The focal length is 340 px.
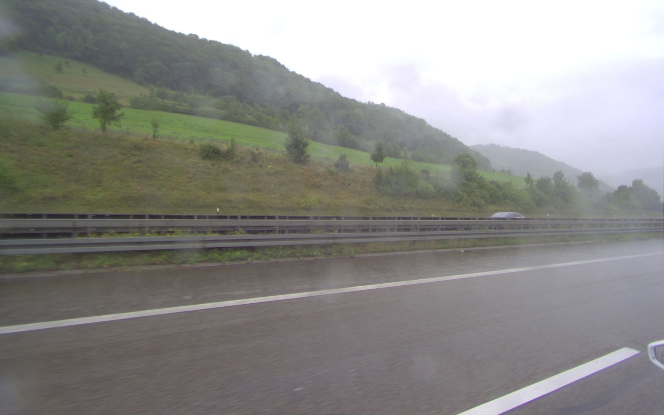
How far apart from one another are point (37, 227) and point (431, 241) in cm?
1259

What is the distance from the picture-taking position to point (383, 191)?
148 feet

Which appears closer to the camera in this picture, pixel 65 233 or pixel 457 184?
pixel 65 233

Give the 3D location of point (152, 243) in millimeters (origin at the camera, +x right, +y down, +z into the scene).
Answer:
(-4505, 799, 8441)

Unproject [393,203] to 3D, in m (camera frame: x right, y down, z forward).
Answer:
(7.31, -0.84, 42.49)

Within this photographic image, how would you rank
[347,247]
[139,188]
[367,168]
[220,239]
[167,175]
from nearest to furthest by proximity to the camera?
[220,239] → [347,247] → [139,188] → [167,175] → [367,168]

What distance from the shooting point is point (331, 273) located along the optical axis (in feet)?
36.3

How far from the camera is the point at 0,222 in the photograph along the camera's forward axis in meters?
7.19

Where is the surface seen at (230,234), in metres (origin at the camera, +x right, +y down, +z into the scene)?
(-2.85, 0.65, 9.35)

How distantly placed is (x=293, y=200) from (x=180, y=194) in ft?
35.7

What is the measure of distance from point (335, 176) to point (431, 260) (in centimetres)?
3225

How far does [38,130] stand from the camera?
34170 millimetres

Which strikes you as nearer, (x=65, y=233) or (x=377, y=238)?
(x=65, y=233)

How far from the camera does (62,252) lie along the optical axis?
7908 mm

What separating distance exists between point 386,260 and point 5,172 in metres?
28.4

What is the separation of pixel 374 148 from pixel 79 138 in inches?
1452

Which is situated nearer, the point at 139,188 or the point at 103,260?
the point at 103,260

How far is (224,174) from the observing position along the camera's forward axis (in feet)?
120

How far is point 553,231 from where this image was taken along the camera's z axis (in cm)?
1814

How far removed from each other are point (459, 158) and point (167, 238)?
199 ft

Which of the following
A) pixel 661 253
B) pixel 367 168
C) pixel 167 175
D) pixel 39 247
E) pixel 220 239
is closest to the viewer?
pixel 39 247

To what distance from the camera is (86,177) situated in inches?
1142

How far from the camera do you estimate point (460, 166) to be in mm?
58819
